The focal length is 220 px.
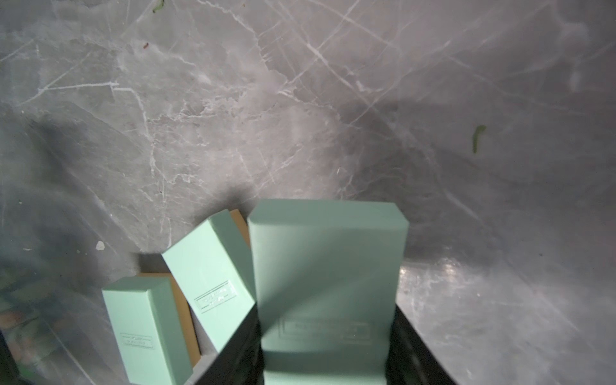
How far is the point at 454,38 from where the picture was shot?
102mm

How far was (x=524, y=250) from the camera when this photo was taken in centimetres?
10.8

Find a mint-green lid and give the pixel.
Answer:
(328,266)

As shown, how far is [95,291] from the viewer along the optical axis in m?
0.223

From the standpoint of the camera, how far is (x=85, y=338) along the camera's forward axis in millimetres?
244

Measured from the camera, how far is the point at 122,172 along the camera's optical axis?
0.182 metres

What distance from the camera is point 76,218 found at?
8.33 inches

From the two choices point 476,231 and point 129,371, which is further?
point 129,371

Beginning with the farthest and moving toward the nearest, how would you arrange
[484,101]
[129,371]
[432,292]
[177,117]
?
[129,371] → [177,117] → [432,292] → [484,101]

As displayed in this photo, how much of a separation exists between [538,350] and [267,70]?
0.207 meters

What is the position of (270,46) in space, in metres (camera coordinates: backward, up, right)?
(-0.127, 0.078, -0.027)

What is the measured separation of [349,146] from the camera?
0.408 ft

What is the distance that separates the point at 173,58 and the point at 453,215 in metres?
0.198

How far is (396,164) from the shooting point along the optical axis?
11.9cm

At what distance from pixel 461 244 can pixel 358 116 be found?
8.4cm

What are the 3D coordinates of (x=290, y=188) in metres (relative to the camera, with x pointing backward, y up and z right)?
(-0.139, 0.000, -0.017)

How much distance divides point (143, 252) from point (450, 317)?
0.786 ft

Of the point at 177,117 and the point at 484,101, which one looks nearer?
the point at 484,101
